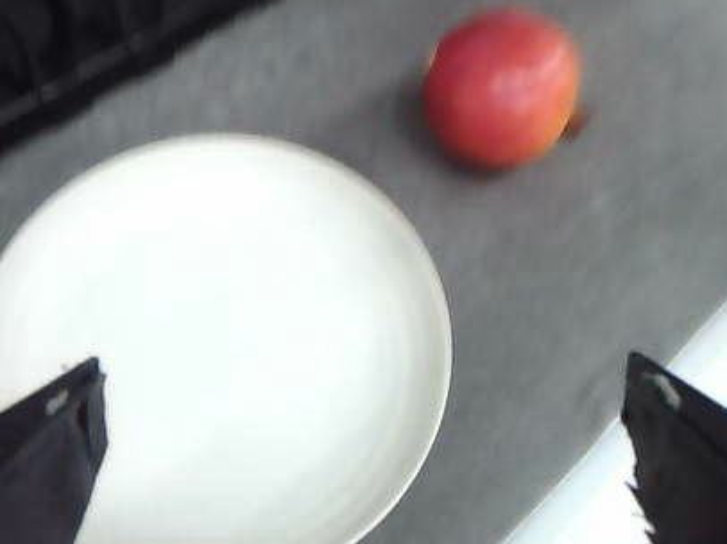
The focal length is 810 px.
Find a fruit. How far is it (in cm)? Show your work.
Location: (500, 86)
Edges: (502, 8), (502, 167)
Span in pixels = 167 − 8 = 159 px
True span ≈ 8.5 cm
Distance from the camera = focal length × true span ÷ span in pixels = 810 × 8.5 ÷ 159 = 43.3 cm
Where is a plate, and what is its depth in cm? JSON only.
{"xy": [258, 303], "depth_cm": 38.5}
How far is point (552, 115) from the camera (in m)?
0.415
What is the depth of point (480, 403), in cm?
38.2
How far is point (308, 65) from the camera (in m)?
0.477
